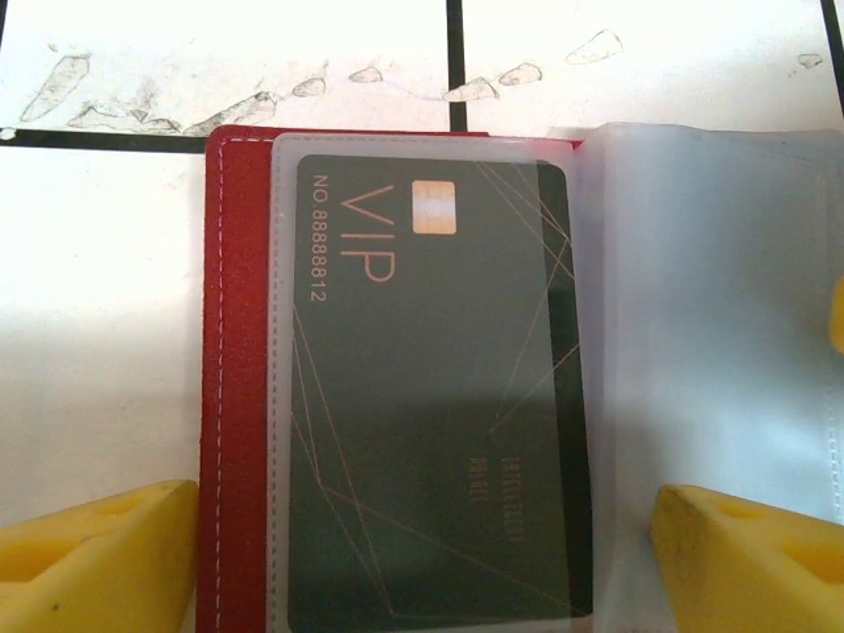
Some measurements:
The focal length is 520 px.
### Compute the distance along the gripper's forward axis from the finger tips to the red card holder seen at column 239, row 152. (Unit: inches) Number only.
1.4

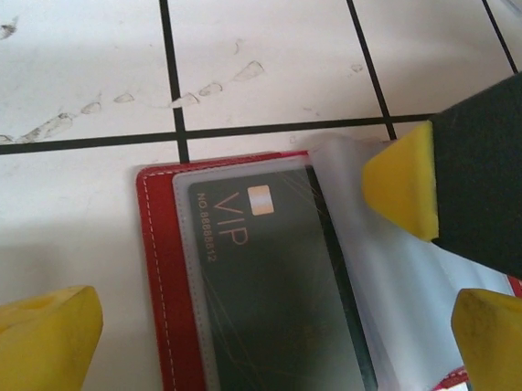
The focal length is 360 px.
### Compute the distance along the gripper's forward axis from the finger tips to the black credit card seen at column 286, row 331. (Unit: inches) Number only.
0.9

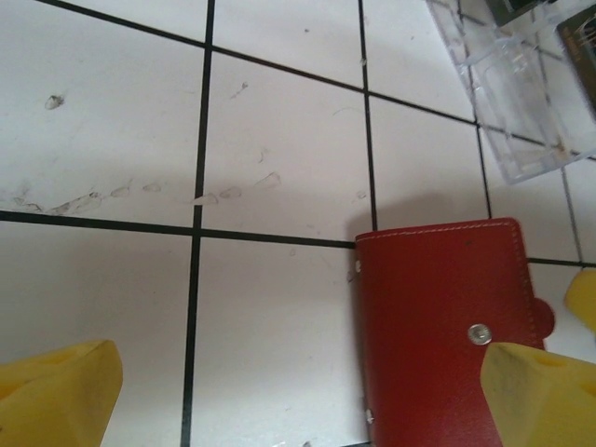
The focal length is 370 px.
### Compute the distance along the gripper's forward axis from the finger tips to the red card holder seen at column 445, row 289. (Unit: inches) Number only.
2.9

